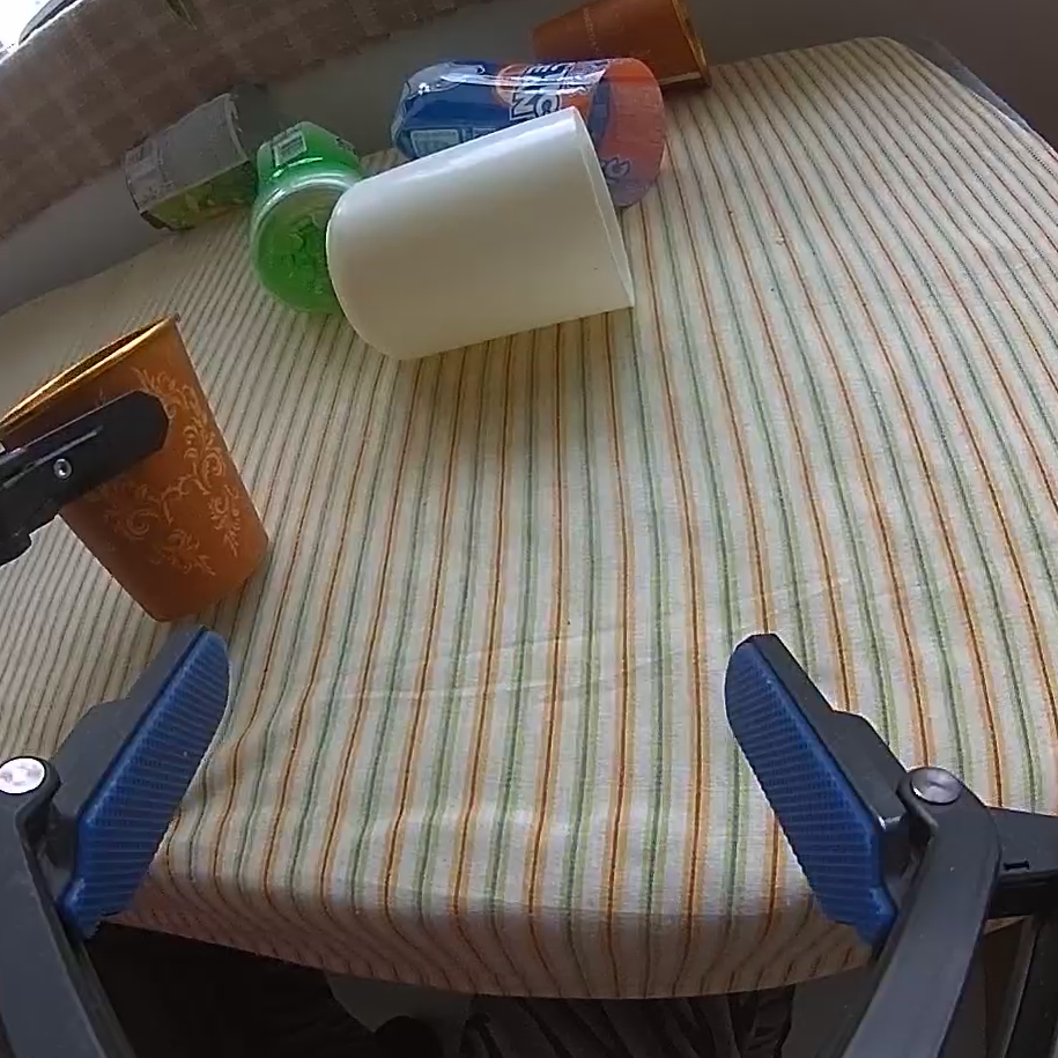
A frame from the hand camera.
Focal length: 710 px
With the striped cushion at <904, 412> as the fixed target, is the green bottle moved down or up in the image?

down

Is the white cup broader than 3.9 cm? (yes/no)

yes

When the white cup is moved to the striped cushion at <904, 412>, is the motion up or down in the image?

down

